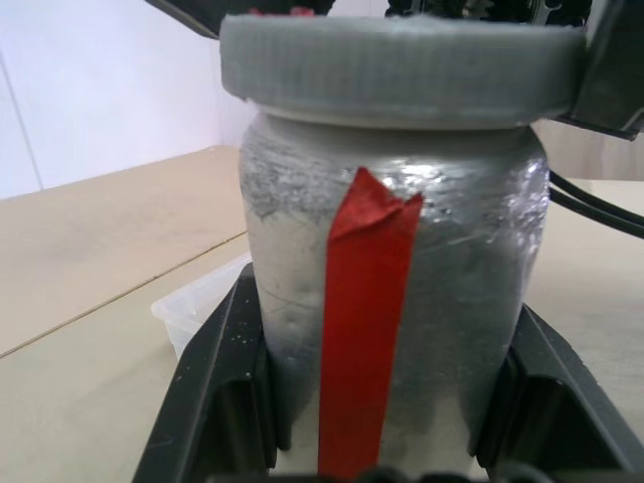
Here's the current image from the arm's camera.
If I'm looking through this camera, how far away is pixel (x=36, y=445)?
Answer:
177mm
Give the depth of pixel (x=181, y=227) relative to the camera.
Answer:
430mm
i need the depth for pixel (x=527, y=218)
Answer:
57mm
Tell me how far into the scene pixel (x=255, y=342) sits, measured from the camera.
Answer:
64mm
